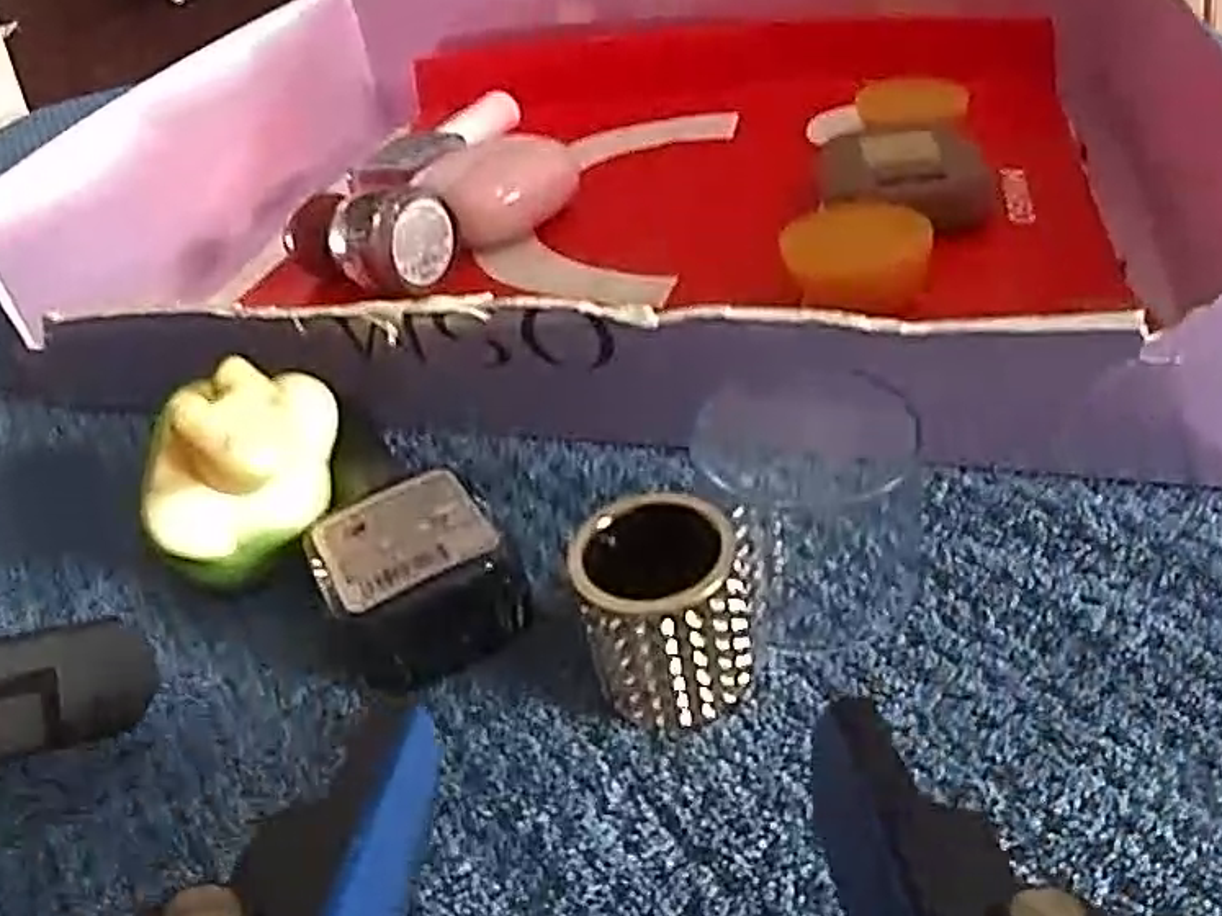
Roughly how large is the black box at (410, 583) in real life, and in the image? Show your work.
Real size: about 3.2 cm
Endpoints: (336, 624), (501, 534)
Size in the image = sqrt((501 - 336)^2 + (624 - 534)^2) = 188 px
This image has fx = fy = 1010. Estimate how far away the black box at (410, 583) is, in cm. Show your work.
Depth = focal length * real size / size in the image = 1010 * 3.2 / 188 = 17.2 cm
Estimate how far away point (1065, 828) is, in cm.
13.0
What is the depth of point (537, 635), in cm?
17.8
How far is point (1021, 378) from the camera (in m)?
0.169
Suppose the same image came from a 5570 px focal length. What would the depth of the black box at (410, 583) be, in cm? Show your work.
Depth = focal length * real size / size in the image = 5570 * 3.2 / 188 = 94.8 cm
